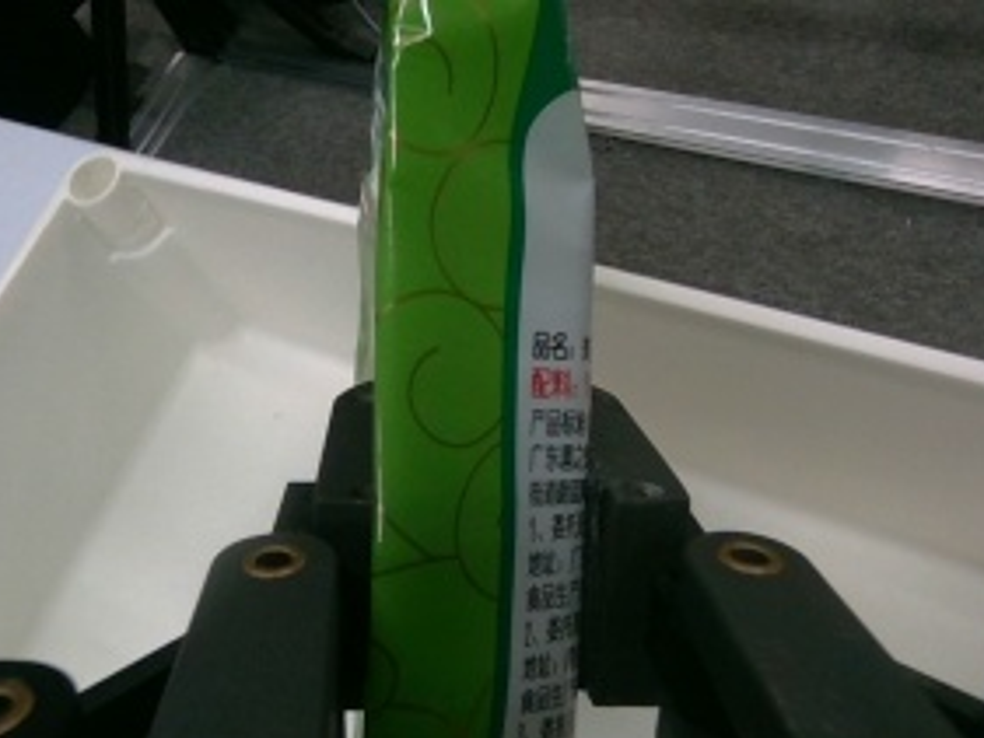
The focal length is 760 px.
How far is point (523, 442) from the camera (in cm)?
7.8
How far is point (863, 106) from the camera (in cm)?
106.6
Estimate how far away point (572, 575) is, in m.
0.081
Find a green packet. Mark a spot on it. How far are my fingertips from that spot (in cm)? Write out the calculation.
Where the fingertips would meet: at (486, 463), depth ≈ 11.2 cm
Green packet: at (474, 218), depth ≈ 7.6 cm
Ahead = object depth − fingertip depth = 7.6 − 11.2 = -3.6 cm
Right of the fingertips ≈ -0.4 cm
Down from the fingertips ≈ -2.6 cm
Straight-line distance = √(ahead² + right² + down²) = √((-3.6)² + (-0.4)² + (-2.6)²) = 4.5 cm
